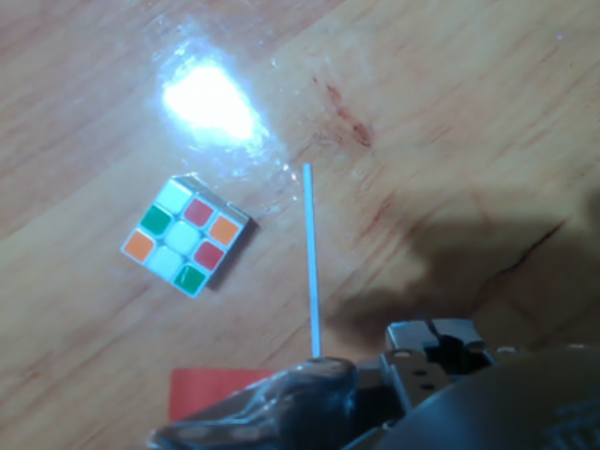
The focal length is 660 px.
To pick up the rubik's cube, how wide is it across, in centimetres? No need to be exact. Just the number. 5
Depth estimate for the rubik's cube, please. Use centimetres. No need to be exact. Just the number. 40
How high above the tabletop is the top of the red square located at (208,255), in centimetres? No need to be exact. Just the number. 6
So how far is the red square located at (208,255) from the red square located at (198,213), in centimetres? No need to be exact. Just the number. 3
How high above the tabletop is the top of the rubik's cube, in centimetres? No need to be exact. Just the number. 6
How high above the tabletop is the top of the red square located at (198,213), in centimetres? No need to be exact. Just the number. 6
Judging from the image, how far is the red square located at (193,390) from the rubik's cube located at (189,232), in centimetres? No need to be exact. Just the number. 13
